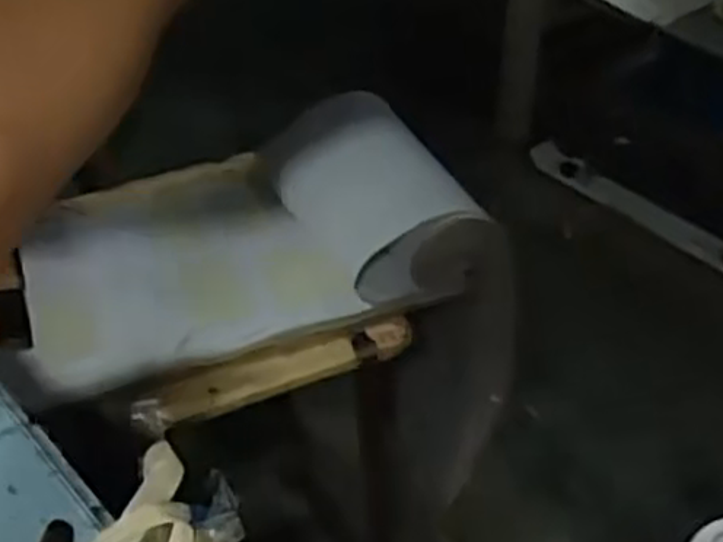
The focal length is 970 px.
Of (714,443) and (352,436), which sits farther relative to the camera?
(714,443)

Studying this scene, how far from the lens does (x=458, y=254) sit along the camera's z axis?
35.87 inches

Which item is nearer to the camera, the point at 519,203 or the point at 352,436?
the point at 352,436

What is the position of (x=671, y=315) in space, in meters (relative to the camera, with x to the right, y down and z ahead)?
(0.585, 0.084, 1.819)

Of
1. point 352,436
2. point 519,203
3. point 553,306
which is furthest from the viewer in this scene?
point 519,203

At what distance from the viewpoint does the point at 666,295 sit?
185.6 centimetres

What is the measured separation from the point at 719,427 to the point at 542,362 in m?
0.31

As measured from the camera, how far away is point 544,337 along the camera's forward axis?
5.758 ft

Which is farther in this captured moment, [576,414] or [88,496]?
[576,414]

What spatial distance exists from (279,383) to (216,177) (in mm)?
310

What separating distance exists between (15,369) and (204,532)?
377mm

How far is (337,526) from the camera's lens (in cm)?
138.6

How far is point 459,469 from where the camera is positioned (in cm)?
109.2

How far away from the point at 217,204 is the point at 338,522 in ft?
1.88

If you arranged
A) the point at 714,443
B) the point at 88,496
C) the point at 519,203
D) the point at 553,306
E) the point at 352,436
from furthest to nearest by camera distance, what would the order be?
the point at 519,203, the point at 553,306, the point at 714,443, the point at 352,436, the point at 88,496

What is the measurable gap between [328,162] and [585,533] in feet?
2.53

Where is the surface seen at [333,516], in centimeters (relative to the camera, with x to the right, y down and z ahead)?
(-4.0, 35.0, 138.8)

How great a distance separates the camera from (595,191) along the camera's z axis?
6.677ft

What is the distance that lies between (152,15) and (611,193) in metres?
1.81

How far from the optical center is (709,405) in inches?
64.82

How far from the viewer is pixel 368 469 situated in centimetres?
138.4

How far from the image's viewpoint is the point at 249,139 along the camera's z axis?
2.58m

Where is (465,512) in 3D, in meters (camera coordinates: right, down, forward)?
(0.152, 0.353, 1.418)
